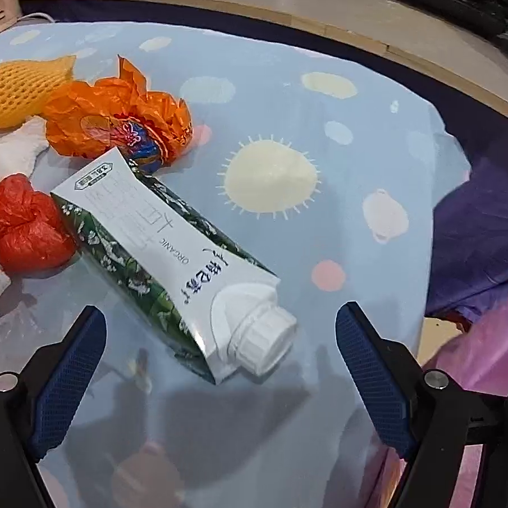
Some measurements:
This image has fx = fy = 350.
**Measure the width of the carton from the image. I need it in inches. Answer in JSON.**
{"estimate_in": 2}

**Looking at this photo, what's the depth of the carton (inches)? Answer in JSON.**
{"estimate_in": 5}

